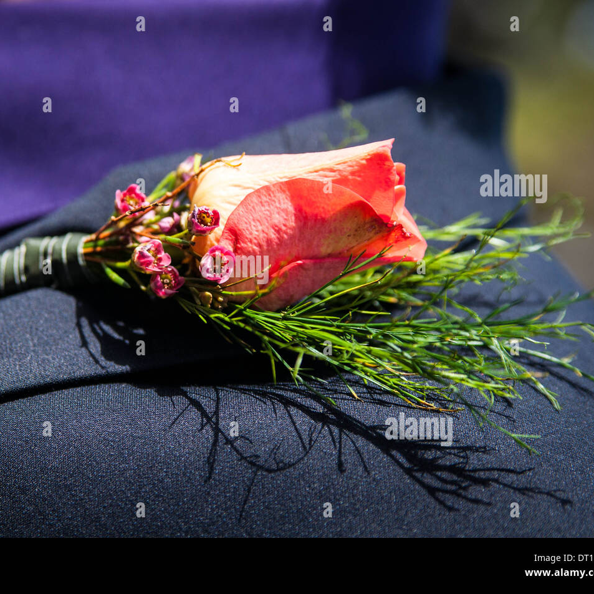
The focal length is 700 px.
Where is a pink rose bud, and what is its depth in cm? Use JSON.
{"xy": [308, 215], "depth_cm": 14.6}
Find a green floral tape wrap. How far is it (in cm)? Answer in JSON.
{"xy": [11, 270], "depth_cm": 18.8}
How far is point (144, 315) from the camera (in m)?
0.18
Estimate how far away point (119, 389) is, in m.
0.17
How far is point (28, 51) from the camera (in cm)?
22.8
